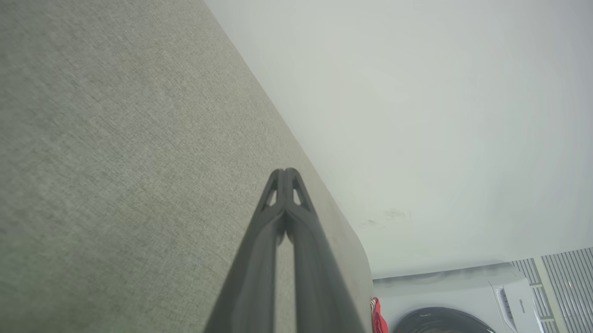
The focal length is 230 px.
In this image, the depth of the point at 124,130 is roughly 158 millimeters.
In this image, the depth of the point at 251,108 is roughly 336 millimeters.
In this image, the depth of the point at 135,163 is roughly 158 millimeters.
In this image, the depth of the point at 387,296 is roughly 1087 millimeters.
